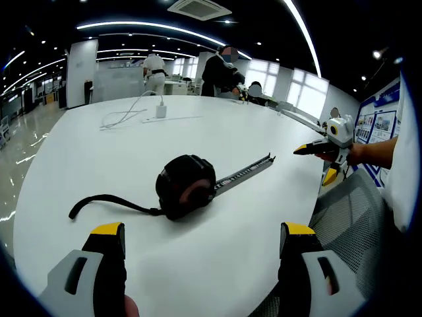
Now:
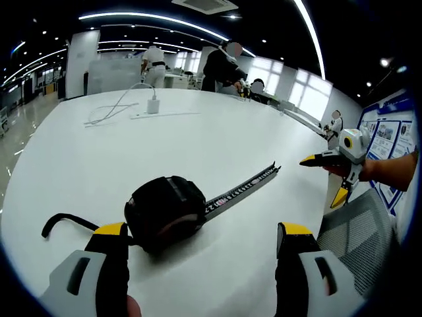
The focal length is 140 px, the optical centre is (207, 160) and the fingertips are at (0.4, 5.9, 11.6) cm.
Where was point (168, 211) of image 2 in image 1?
[192, 175]
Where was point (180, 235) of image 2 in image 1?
[197, 203]
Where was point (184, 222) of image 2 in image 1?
[201, 189]
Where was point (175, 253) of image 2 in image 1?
[191, 221]
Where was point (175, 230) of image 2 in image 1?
[193, 196]
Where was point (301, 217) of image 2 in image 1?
[297, 201]
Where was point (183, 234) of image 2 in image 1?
[199, 202]
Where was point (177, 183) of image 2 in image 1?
[196, 158]
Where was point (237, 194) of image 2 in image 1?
[238, 177]
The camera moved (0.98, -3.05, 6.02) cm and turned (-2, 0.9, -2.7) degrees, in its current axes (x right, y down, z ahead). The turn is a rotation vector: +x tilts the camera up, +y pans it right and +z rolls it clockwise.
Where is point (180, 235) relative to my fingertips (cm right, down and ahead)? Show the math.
Match in image 1: (197, 203)
Lens distortion: too large to triangulate
Depth by eye ≈ 14.0 cm
Right of the camera ≈ -3.0 cm
Down from the camera ≈ 8.5 cm
Offset = (right, down, depth) − fingertips = (-3.0, 8.5, 14.0) − (0.4, 5.9, 11.6) = (-3.4, 2.6, 2.4) cm
Between the fingers? no
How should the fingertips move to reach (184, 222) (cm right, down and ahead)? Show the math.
Match in image 1: (201, 189)
Lens distortion: too large to triangulate
Depth by eye ≈ 12.6 cm
Right of the camera ≈ -2.2 cm
Down from the camera ≈ 6.2 cm
Offset = (right, down, depth) − fingertips = (-2.2, 6.2, 12.6) − (0.4, 5.9, 11.6) = (-2.6, 0.3, 1.0) cm
Between the fingers? maybe
